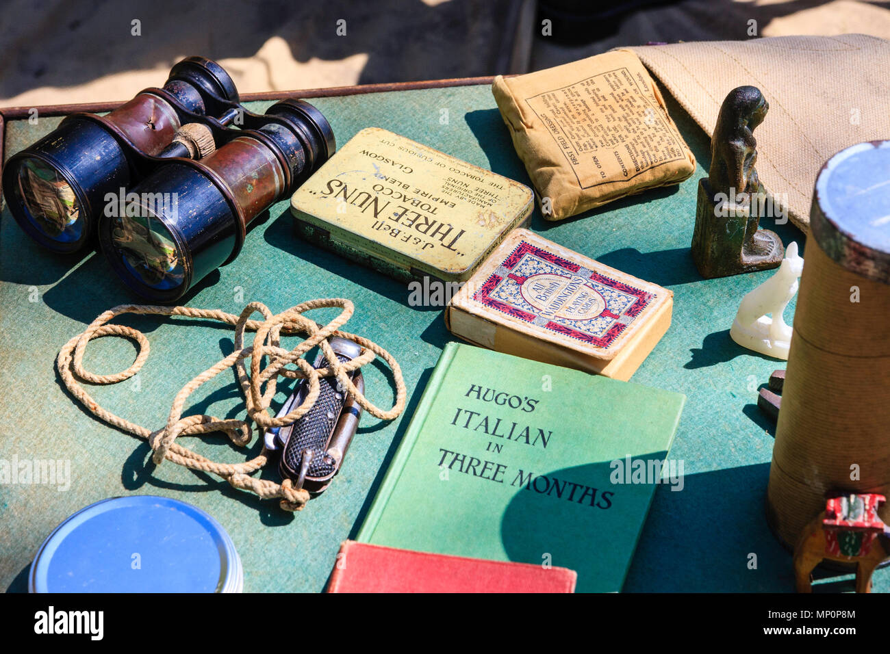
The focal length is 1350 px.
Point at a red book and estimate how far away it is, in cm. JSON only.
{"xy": [438, 574], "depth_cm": 54.8}
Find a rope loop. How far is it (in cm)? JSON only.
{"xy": [246, 384], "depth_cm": 62.5}
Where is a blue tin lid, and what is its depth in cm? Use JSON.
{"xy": [137, 550], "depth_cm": 55.4}
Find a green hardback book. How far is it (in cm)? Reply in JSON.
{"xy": [527, 465], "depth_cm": 59.4}
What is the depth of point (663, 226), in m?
0.731
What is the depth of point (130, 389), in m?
0.644
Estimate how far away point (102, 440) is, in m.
0.624
